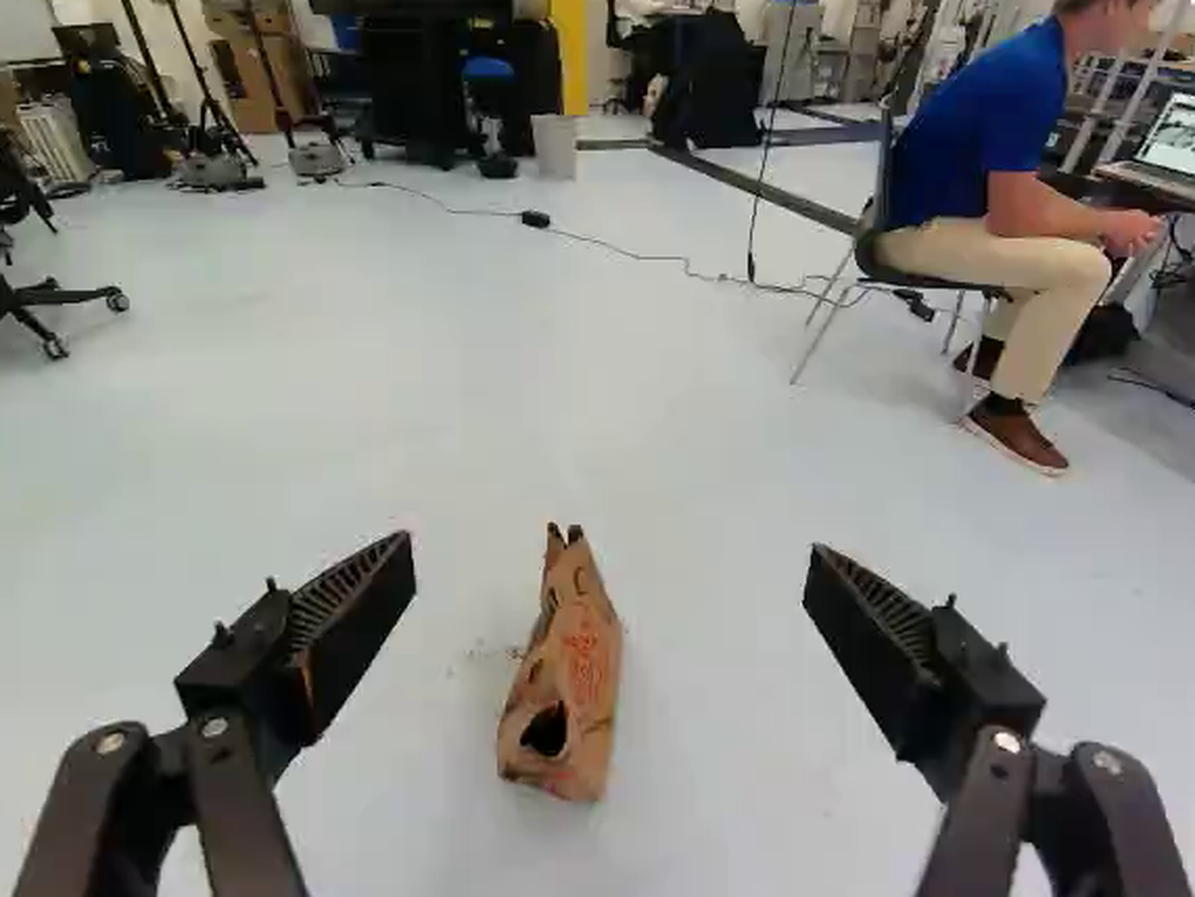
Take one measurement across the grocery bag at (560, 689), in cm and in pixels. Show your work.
Real size ≈ 42.7 cm
Opposite edges: (549, 792), (578, 526)
Apparent size = √((578 − 549)² + (792 − 526)²) = 268 px
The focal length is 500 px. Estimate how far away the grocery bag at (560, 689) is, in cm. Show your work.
Distance from the camera = focal length × real size ÷ apparent size = 500 × 42.7 ÷ 268 = 79.7 cm
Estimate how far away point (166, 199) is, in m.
3.354
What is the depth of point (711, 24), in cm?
428.2
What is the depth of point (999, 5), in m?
5.012
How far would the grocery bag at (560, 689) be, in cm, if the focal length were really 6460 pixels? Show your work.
Distance from the camera = focal length × real size ÷ apparent size = 6460 × 42.7 ÷ 268 = 1029.3 cm
